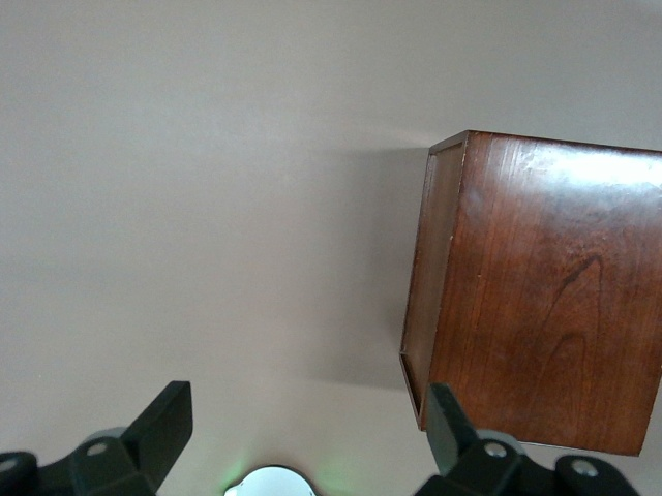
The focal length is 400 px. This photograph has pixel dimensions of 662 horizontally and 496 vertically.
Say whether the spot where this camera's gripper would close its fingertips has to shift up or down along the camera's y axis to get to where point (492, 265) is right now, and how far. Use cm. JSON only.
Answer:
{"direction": "up", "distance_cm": 4.9}

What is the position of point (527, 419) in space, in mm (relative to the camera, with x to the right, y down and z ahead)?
(223, 193, 459)

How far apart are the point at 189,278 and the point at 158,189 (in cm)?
15.4

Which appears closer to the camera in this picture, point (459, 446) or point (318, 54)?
point (459, 446)

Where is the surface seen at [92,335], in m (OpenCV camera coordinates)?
(-0.422, 0.145, 0.695)

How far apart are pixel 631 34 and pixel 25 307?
1.059 meters

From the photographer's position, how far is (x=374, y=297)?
0.661m

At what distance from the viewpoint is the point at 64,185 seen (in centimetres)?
65.3

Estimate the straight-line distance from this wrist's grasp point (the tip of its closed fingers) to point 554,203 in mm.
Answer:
369

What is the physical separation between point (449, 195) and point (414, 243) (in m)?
0.188

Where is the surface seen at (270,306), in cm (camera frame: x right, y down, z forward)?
(-10.7, 9.0, 67.2)

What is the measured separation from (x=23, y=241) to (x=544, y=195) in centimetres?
78.9

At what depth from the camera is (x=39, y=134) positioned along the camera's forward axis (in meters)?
0.641

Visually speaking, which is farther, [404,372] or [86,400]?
[86,400]

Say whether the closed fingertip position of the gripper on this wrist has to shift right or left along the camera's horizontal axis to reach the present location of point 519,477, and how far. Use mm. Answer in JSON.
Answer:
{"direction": "right", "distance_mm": 56}

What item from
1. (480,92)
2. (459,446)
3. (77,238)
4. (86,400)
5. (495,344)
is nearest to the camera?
(459,446)

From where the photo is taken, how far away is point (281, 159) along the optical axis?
63.1 centimetres

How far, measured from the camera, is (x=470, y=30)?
588 mm

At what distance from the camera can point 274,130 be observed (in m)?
0.625

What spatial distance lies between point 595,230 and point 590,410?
208 millimetres

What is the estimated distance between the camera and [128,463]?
98mm

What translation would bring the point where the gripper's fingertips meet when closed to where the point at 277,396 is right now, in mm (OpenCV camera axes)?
(-88, 189, 534)

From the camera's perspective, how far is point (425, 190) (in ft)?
1.995

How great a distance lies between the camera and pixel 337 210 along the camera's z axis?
64.0 centimetres

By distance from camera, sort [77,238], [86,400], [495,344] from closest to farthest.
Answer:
[495,344] < [77,238] < [86,400]

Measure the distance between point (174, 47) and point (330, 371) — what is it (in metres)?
0.577
